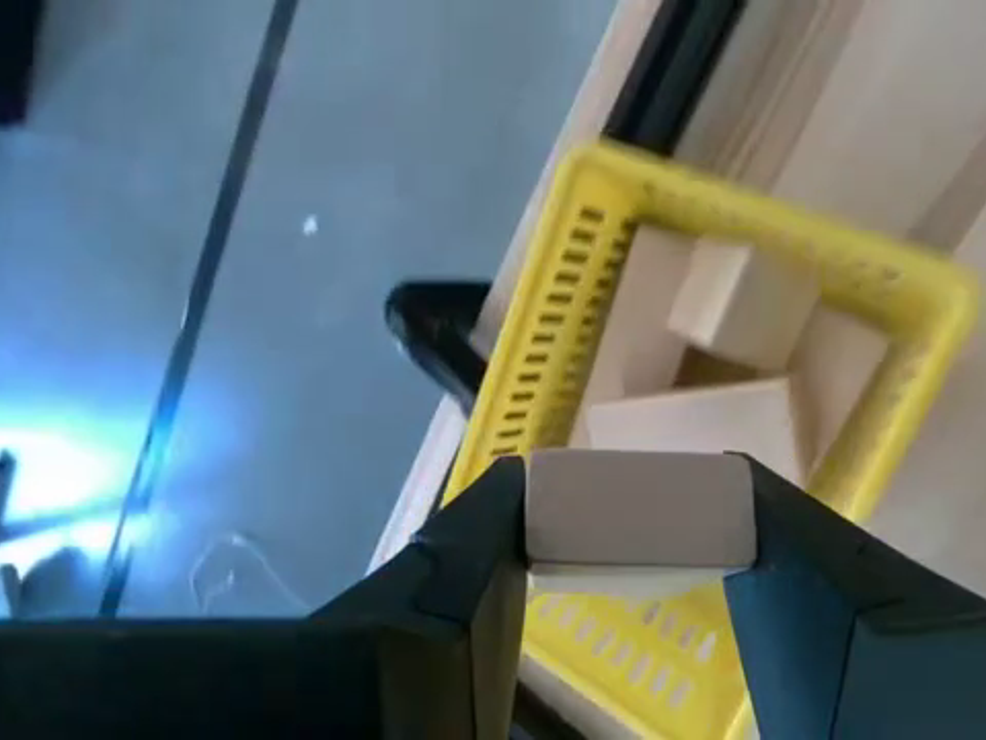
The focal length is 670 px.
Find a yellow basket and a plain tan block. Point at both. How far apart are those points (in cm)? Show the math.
Yellow basket: at (643, 656), depth ~ 21.8 cm
Plain tan block: at (748, 294), depth ~ 19.2 cm
Gap in the image plane ~ 11.9 cm
Depth gap = 21.8 - 19.2 = 2.6 cm
Distance = sqrt(gap in the image plane**2 + depth gap**2) = sqrt(11.9**2 + 2.6**2) = 12.2 cm
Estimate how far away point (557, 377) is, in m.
0.233
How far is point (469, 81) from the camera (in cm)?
123.4
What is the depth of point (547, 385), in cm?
23.1
